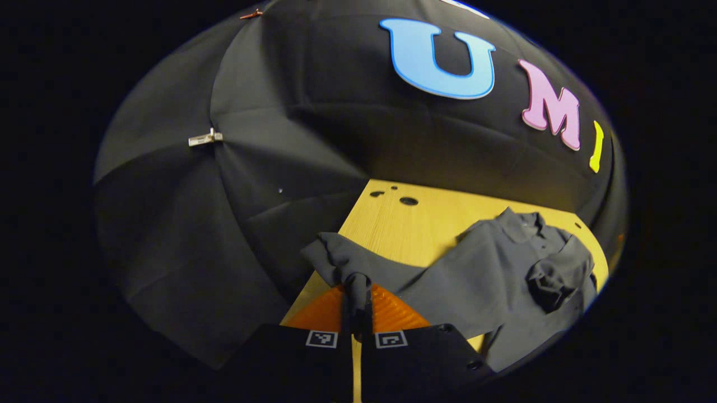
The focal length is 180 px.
pixel (338, 81) depth estimate (millimetres) ... 386
pixel (240, 108) or pixel (358, 179) nearer camera ... pixel (240, 108)
estimated depth of pixel (493, 169) (millimetres) ... 462
pixel (240, 108) / pixel (493, 169) distance (millimetres) ... 825
depth reading for pixel (417, 216) (millimetres) ... 423
pixel (475, 219) camera distance (millimetres) ... 414
